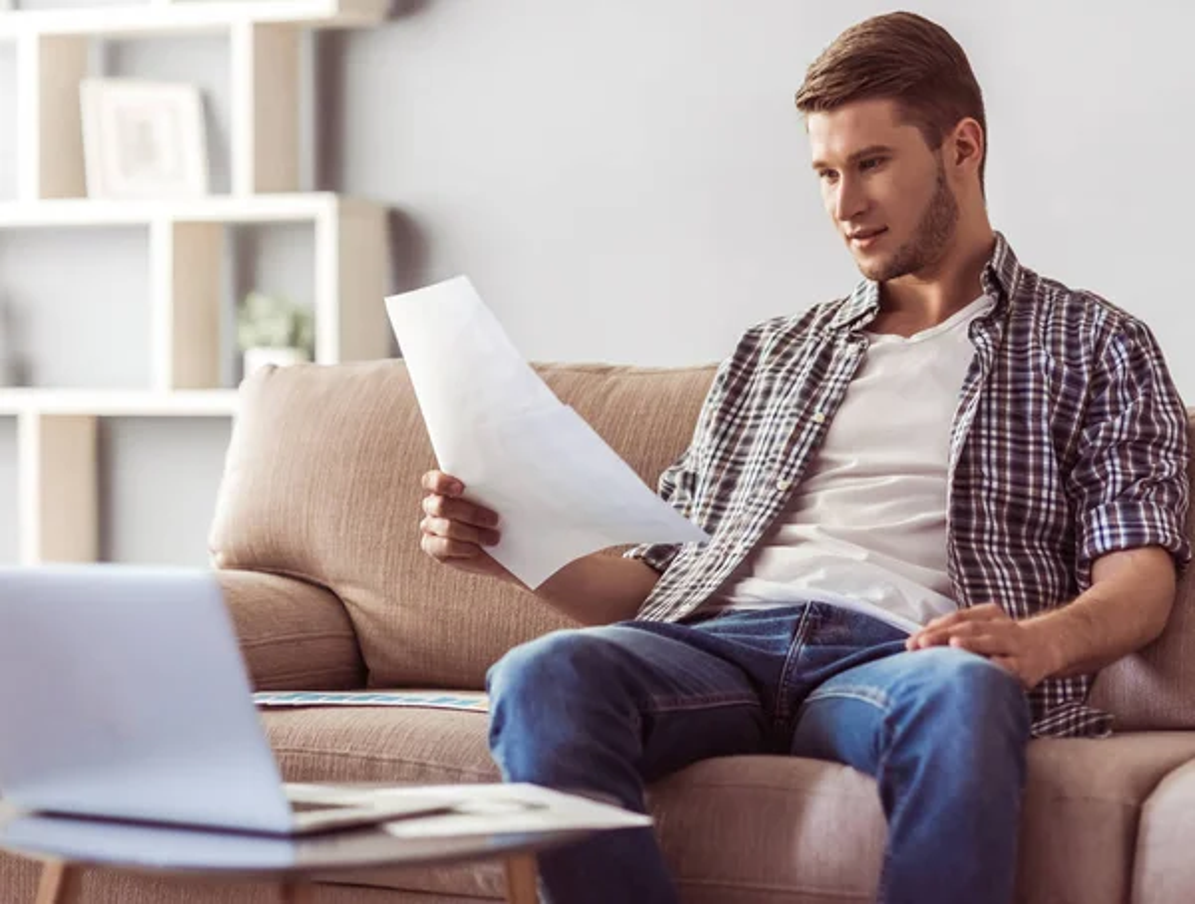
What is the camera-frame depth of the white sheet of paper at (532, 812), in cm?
274.0
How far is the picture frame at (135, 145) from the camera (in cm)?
484.4
